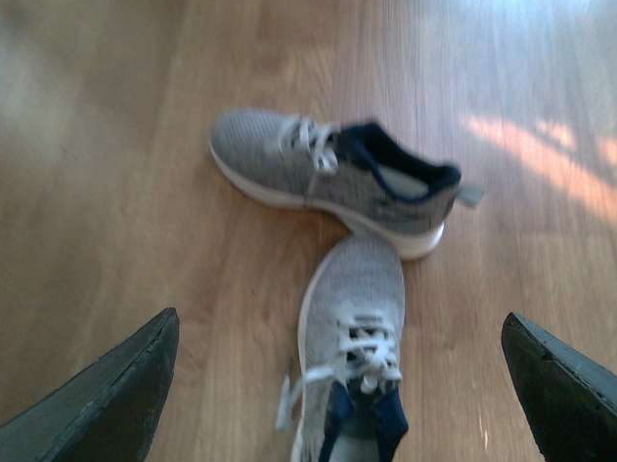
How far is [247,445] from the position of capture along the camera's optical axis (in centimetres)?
35.0

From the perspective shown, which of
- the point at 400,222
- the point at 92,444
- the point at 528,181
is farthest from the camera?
the point at 528,181

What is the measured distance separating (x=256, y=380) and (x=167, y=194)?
226 mm

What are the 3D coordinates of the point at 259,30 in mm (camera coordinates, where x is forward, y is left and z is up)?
(525, 66, 271)

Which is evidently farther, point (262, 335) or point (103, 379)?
point (262, 335)

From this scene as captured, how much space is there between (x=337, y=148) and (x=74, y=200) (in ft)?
1.043

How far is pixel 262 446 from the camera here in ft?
1.143

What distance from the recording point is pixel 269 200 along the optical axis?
413mm

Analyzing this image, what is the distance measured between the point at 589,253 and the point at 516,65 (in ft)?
0.858

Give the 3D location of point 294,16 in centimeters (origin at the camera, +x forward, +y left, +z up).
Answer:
(53.4, 1.9, 29.5)

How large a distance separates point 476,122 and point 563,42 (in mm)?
191

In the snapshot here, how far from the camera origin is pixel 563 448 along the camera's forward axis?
0.252 ft

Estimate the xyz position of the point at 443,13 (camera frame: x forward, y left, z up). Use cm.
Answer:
(53.9, -18.7, 30.3)

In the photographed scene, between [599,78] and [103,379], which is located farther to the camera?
[599,78]

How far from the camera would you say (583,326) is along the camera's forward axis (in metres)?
0.398

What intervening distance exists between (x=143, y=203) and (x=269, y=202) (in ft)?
0.481

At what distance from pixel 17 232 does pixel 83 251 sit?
0.084 m

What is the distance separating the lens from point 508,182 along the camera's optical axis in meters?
0.456

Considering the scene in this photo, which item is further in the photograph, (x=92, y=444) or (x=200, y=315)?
(x=200, y=315)

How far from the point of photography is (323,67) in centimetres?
50.4

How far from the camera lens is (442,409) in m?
0.363

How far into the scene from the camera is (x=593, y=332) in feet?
1.299

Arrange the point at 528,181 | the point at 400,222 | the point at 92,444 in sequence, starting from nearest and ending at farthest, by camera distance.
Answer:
the point at 92,444 → the point at 400,222 → the point at 528,181
